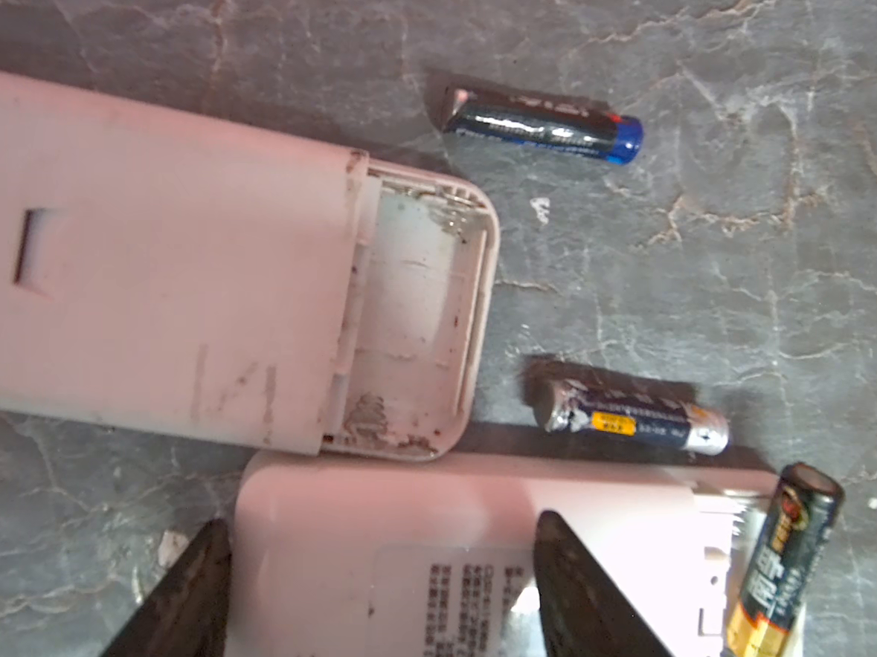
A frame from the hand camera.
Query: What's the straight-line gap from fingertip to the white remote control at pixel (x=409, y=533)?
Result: 0.3 inches, roughly.
